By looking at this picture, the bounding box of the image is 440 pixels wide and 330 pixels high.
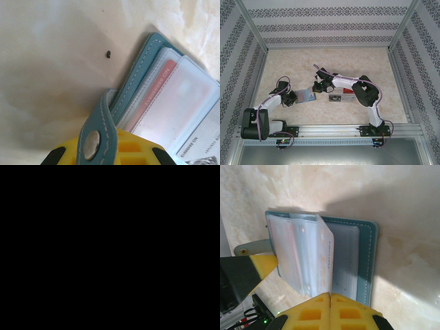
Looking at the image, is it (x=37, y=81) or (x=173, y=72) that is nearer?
(x=37, y=81)

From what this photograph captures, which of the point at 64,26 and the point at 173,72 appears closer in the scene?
the point at 64,26

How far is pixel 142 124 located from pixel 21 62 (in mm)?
83

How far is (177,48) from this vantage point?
9.7 centimetres

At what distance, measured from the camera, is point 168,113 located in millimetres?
103

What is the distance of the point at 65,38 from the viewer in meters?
0.07

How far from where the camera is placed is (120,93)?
0.277ft

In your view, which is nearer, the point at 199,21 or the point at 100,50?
the point at 100,50

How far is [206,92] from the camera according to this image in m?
0.12

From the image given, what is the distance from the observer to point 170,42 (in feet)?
0.30

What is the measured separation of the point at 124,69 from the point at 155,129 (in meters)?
0.05

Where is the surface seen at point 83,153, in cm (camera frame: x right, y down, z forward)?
(-1.1, 3.1, 5.8)

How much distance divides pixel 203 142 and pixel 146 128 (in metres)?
0.08

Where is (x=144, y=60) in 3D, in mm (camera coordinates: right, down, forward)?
(21, -13, 82)

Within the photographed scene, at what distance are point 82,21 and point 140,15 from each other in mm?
33

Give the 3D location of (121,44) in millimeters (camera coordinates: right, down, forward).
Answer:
(7, -22, 78)

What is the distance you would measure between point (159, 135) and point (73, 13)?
105mm

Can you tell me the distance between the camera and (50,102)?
0.240ft

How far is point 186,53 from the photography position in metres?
0.10

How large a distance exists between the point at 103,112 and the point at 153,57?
45mm

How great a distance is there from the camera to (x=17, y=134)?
0.07 metres
